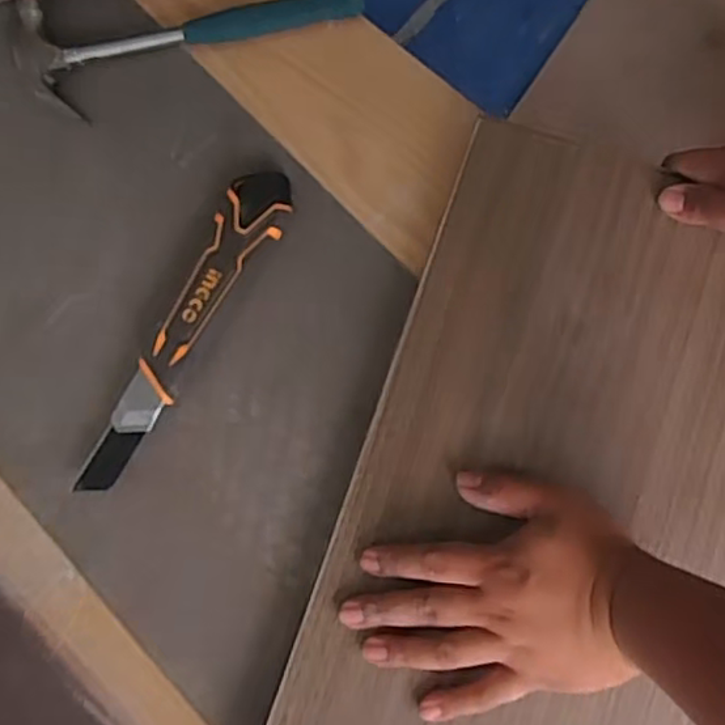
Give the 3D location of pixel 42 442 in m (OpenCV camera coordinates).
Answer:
(-0.212, 0.050, 0.560)

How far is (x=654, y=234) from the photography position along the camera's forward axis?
1.640 feet

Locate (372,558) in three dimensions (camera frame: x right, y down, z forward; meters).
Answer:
(0.008, 0.115, 0.498)

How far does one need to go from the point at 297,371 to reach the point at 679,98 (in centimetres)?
89.3

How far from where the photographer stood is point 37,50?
558 millimetres

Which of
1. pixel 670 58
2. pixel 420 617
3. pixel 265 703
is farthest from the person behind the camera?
pixel 670 58

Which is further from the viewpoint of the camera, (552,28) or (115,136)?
(552,28)

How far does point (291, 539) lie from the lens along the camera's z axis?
1.751 ft

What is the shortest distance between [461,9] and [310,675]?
99.9 cm

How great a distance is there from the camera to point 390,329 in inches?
20.87

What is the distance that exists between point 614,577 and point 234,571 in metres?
0.245

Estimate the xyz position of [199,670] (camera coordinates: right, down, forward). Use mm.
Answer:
(-102, 193, 545)

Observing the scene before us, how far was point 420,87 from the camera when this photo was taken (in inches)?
21.40

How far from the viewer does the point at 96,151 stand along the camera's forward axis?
0.561 m

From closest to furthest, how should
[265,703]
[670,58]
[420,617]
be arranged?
[420,617]
[265,703]
[670,58]

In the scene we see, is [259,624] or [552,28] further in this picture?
[552,28]

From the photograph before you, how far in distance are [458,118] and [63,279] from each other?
29.4 centimetres

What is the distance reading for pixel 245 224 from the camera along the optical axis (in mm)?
539

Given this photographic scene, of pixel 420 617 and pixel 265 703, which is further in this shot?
pixel 265 703

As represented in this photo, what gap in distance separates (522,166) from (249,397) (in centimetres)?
23.6

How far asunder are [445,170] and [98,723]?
41.5 centimetres

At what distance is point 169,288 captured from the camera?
56.4 cm

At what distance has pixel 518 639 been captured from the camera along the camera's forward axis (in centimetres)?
46.1
